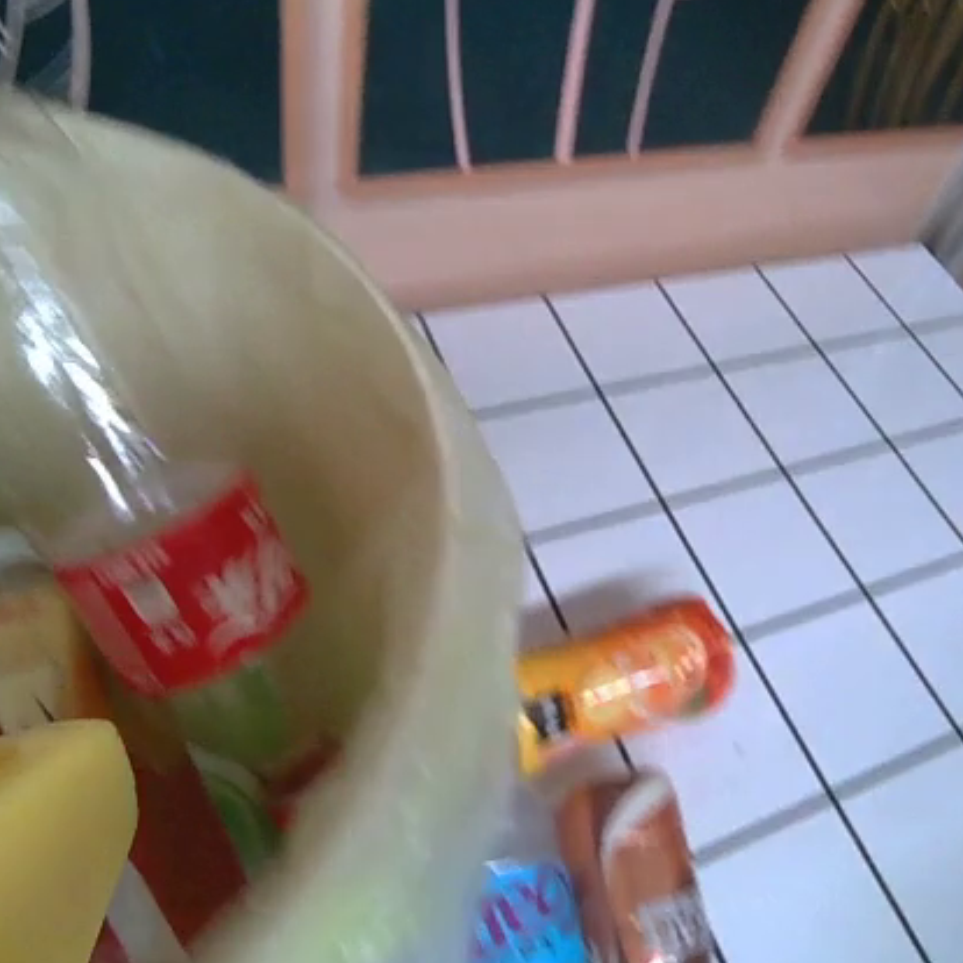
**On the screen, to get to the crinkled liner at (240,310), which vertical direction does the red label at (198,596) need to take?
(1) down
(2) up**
(2) up

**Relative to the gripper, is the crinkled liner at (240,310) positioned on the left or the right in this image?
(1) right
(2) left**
(2) left

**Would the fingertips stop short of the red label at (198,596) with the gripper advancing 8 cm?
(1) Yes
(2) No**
(1) Yes

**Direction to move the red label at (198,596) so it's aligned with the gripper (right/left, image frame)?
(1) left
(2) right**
(2) right

